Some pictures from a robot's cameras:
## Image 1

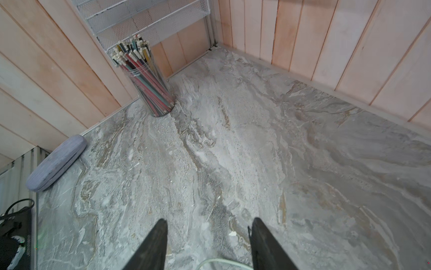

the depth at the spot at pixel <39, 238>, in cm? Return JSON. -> {"value_cm": 34.5}
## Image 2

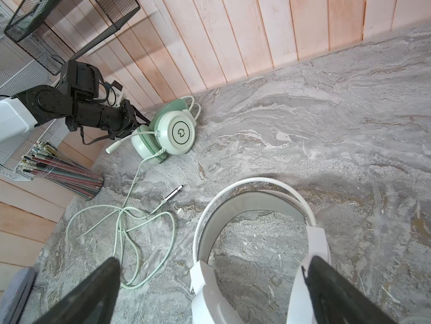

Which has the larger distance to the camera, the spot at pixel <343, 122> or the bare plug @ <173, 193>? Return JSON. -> {"value": "bare plug @ <173, 193>"}
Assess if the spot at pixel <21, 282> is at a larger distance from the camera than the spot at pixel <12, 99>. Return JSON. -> {"value": true}
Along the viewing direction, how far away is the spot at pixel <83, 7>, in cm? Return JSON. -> {"value_cm": 53.5}
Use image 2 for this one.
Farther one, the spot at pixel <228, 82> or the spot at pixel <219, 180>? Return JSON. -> {"value": "spot at pixel <228, 82>"}
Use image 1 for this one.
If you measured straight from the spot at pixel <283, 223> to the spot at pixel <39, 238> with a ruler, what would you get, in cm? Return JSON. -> {"value_cm": 49.7}
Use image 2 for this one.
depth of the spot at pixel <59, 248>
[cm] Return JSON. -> {"value_cm": 52.8}
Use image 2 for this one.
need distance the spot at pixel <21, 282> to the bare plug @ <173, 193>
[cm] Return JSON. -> {"value_cm": 44.7}
